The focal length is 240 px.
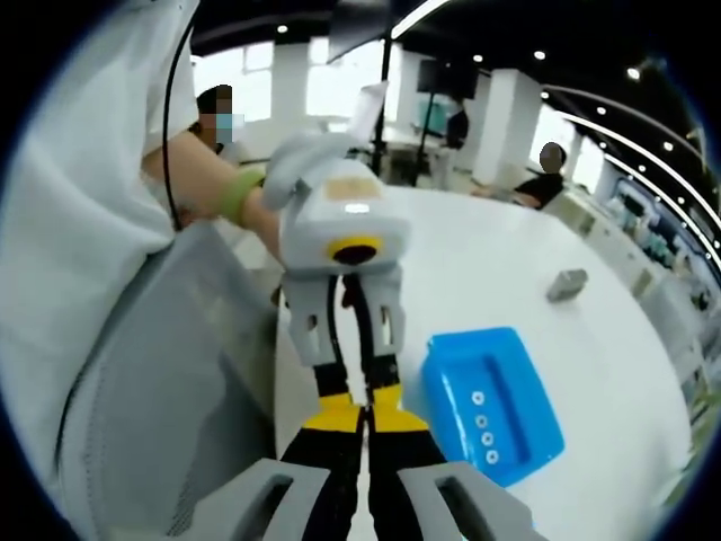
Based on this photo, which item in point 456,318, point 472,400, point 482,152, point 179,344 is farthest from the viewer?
point 482,152

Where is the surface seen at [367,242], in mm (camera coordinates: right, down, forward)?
(2, -22, 115)

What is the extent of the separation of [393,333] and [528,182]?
217.8 centimetres

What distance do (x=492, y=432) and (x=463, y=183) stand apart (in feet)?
13.192

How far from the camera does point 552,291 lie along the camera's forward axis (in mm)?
373

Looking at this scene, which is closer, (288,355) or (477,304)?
(288,355)

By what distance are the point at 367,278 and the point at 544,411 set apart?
0.235 m

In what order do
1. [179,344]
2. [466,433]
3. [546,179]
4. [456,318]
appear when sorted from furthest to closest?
[546,179]
[456,318]
[466,433]
[179,344]

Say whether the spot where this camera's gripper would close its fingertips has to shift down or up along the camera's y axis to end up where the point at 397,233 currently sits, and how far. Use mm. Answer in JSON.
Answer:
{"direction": "up", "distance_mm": 89}

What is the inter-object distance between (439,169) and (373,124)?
1.712m

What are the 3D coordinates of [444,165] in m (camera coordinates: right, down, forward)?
(0.792, -1.214, 2.024)

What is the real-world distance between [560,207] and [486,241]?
297.4 cm

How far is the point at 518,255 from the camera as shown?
0.500 metres

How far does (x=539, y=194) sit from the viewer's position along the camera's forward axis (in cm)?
147.3

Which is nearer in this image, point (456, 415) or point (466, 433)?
point (456, 415)

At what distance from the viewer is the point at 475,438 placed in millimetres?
196

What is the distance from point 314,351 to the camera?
15.2cm

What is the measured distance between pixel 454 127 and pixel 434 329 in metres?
2.409

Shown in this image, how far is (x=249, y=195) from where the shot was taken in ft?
0.652

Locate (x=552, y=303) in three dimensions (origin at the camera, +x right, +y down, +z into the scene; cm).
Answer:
(38.7, 3.1, 37.7)

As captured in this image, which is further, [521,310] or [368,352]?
[521,310]

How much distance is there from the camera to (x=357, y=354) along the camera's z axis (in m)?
0.273

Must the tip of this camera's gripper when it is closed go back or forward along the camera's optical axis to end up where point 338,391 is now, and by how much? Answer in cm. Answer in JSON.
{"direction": "forward", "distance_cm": 2.2}

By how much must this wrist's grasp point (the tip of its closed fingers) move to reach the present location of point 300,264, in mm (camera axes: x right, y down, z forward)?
(-41, -76, 11)

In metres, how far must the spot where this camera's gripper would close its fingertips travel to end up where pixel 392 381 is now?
0.034

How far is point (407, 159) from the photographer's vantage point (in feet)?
7.026

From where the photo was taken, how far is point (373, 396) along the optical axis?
15.1cm
